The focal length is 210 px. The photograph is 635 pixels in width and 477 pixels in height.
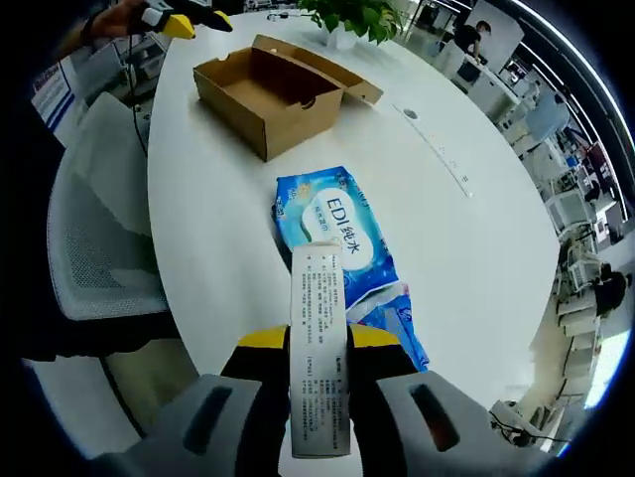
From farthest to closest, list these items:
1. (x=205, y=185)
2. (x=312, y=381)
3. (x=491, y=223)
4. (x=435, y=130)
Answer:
(x=435, y=130) → (x=491, y=223) → (x=205, y=185) → (x=312, y=381)

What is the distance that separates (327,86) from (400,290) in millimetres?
338

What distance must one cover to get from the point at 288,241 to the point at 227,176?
0.153 metres

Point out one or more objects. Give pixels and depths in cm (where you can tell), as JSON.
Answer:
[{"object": "grey mesh chair", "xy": [99, 238]}, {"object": "shoe box", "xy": [268, 89], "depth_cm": 37.9}, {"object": "slim white carton", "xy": [319, 298], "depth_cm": 10.2}, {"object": "wipes pack", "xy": [332, 234], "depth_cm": 24.8}]

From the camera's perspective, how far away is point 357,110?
0.395m

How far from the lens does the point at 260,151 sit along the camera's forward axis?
29.9cm

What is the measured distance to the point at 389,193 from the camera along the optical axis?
1.067ft

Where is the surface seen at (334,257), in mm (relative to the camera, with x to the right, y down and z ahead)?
(9, 12, 114)

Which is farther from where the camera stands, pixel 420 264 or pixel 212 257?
pixel 420 264

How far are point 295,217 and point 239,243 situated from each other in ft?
0.272

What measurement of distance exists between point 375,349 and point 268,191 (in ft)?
0.859

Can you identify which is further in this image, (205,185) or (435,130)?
(435,130)

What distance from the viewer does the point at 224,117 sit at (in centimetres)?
31.6

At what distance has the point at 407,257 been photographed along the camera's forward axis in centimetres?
29.0

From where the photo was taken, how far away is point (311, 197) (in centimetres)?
26.2

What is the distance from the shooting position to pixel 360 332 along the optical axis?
0.094 m

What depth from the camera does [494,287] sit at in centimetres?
29.7

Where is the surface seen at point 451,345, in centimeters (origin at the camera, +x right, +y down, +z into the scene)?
(21.4, 17.7, 25.0)
